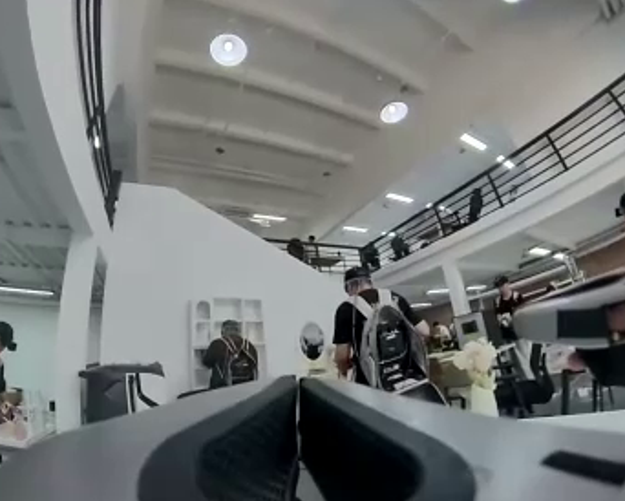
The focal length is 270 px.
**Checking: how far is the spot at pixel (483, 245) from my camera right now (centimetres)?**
494.3 cm.

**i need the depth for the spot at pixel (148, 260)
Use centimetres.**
362.9 cm.

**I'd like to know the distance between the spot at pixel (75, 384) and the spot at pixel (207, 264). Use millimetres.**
2401 mm.

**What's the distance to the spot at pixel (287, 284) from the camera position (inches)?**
181.5 in.

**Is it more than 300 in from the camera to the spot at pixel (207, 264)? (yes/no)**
No.

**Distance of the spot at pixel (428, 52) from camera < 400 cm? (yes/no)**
No.

